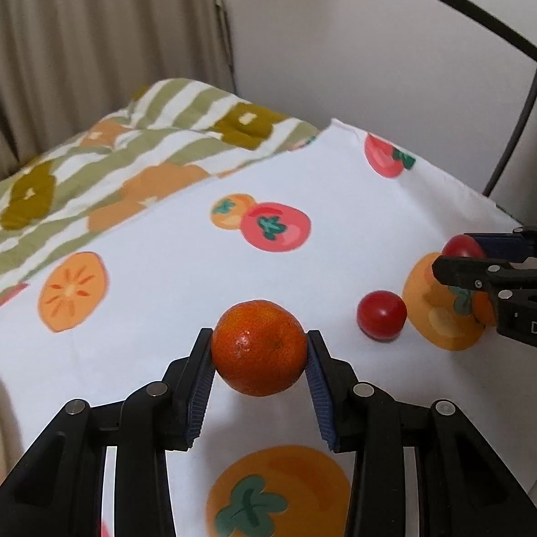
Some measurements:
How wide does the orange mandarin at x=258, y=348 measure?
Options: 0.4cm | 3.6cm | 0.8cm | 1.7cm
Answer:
3.6cm
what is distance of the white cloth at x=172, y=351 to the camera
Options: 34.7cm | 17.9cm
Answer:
17.9cm
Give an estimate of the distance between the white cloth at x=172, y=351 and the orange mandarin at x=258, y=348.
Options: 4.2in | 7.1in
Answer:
4.2in
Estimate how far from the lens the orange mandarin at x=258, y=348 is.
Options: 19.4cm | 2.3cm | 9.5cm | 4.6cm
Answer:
9.5cm
